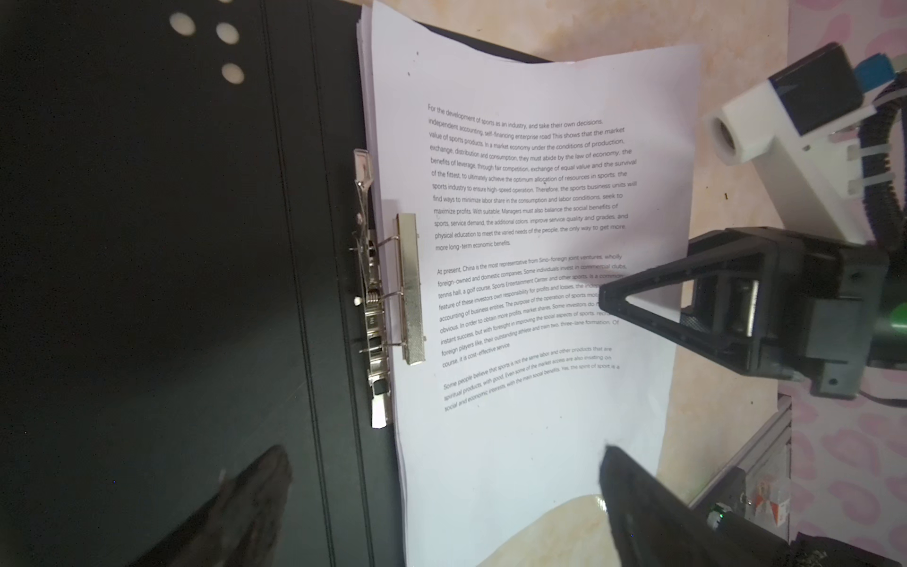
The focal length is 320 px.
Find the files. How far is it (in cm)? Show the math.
Location: (516, 432)
Endpoints: (533, 62), (533, 519)
Size in pixels = 519 − 62 = 457 px
Real size ≈ 30.9 cm
Distance from the camera = focal length × real size ÷ size in pixels = 320 × 30.9 ÷ 457 = 21.6 cm
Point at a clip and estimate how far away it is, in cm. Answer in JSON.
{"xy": [409, 288], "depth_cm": 15.4}
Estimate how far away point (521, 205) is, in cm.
21.4
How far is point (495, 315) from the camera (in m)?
0.209
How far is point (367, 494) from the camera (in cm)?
17.5
